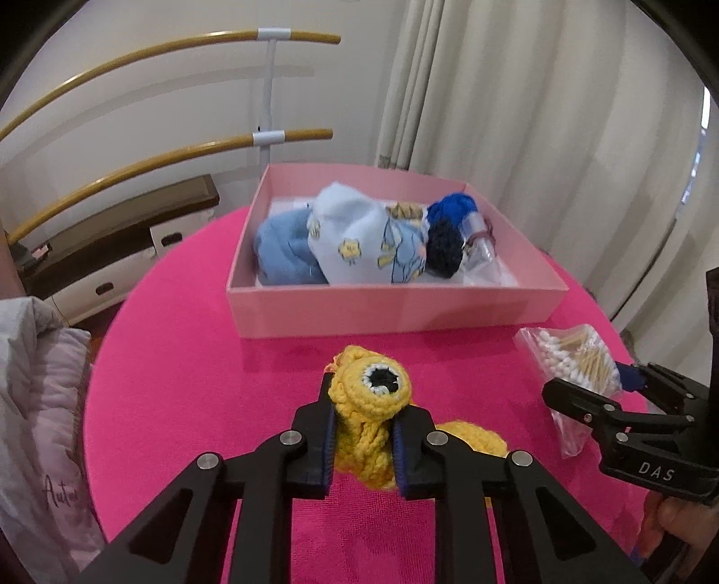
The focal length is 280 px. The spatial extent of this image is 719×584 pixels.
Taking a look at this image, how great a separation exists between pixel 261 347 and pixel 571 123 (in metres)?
0.997

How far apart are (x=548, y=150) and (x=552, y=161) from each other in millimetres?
47

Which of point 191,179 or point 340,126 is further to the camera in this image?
point 340,126

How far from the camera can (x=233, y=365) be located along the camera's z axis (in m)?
0.182

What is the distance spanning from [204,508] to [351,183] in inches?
14.09

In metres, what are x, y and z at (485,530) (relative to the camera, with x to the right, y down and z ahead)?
(0.026, 0.045, 0.042)

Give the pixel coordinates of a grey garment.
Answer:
[36, 404]

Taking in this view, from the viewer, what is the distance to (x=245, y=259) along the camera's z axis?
0.668ft

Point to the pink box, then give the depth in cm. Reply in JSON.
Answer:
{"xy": [391, 310], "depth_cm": 20.2}

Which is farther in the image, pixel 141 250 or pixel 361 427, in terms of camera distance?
pixel 141 250

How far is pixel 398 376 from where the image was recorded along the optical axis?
9.7cm

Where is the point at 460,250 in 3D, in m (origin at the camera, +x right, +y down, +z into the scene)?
(0.089, -0.057, 0.242)

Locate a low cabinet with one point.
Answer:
[113,252]

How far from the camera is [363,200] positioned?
7.45 inches

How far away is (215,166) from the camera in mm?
997

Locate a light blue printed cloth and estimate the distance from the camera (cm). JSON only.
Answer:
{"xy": [360, 243], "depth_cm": 18.3}

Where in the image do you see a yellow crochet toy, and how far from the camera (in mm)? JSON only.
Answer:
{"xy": [373, 404], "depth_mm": 87}

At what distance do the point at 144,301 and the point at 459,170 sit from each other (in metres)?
1.158

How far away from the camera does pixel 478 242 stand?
268 millimetres

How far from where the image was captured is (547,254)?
849mm

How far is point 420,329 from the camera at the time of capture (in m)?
0.220

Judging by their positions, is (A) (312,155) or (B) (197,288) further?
(A) (312,155)
